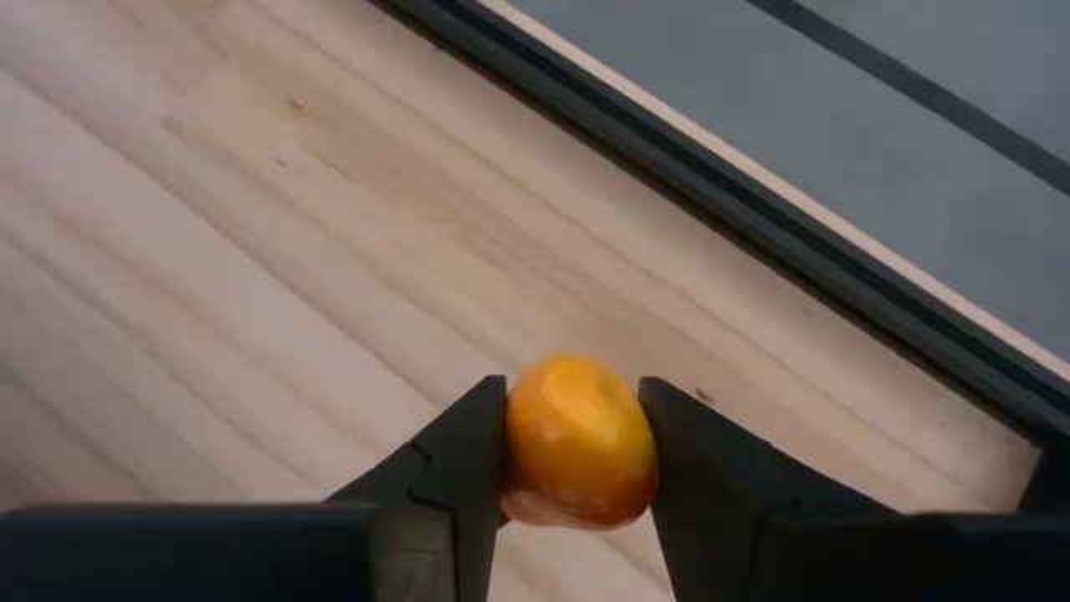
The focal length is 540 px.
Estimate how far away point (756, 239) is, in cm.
23.2
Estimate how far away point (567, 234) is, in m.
0.237
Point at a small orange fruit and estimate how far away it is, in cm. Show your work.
Pixel: (575, 438)
Endpoints: (576, 528), (587, 359)
Apparent size = √((587 - 576)² + (528 - 359)²) = 169 px
Real size ≈ 2.8 cm
Depth = focal length · real size / apparent size = 540 · 2.8 / 169 = 8.9 cm
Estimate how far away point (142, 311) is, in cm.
22.5
